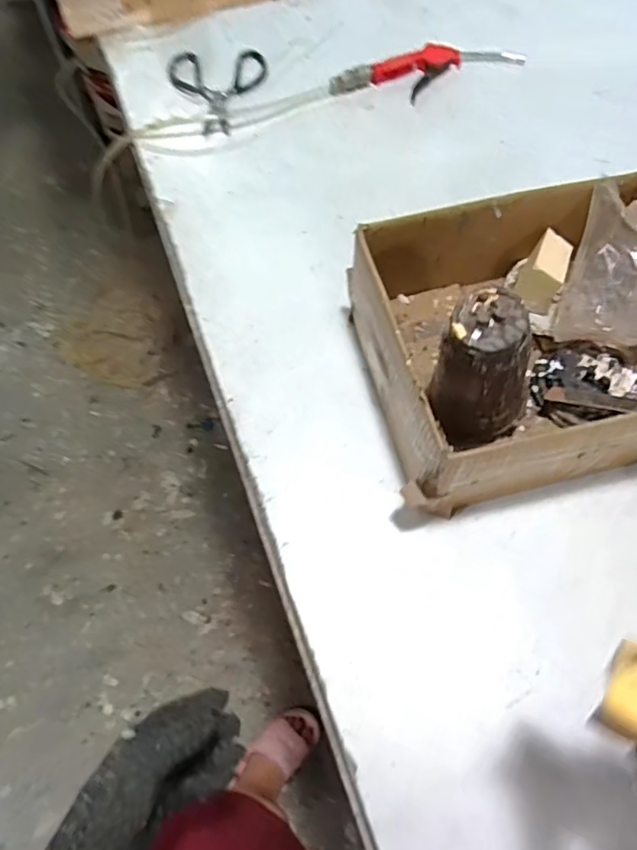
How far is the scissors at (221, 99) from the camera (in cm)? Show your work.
Edge pixels: (167, 74), (268, 74)
True span parallel to the image plane ≈ 14.7 cm
Span in the image = 268 - 167 = 101 px
Focal length ≈ 560 px
Distance from the camera = focal length × true span / span in the image = 560 × 14.7 / 101 = 81.5 cm
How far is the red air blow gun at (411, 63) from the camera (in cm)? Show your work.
Edge pixels: (329, 93), (525, 58)
True span parallel to the image plane ≈ 28.9 cm
Span in the image = √((525 - 329)² + (93 - 58)²) = 199 px
Distance from the camera = focal length × true span / span in the image = 560 × 28.9 / 199 = 81.3 cm
